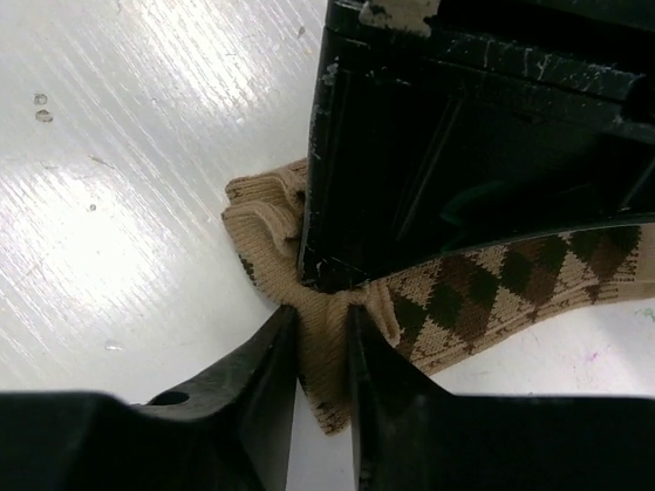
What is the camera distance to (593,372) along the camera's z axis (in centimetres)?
17.2

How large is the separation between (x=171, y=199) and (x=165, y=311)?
35mm

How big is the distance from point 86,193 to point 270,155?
5.8cm

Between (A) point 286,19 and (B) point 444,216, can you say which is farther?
(A) point 286,19

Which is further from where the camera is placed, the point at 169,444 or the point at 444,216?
the point at 444,216

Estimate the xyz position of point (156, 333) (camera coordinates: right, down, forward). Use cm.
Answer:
(-5.4, 2.8, 14.5)

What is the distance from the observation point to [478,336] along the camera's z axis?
155 millimetres

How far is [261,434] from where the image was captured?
0.087m

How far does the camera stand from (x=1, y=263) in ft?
0.454

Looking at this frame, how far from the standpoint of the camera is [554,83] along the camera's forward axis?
0.068 m

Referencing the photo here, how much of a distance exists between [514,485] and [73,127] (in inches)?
6.02

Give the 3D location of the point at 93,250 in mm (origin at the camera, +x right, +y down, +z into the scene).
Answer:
(-72, 1, 143)

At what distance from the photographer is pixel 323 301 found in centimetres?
13.8

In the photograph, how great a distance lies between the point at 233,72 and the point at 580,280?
0.454ft

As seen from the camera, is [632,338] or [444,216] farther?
[632,338]

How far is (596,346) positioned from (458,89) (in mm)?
144

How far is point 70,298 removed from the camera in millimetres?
141

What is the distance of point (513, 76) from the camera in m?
0.069

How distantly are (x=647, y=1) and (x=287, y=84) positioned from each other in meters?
0.111

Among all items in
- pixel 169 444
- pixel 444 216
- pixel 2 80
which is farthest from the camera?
pixel 2 80

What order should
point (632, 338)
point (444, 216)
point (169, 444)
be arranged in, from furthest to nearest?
point (632, 338), point (444, 216), point (169, 444)

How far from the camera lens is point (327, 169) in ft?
0.315

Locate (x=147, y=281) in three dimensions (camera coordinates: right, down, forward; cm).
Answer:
(-5.6, 1.1, 14.5)
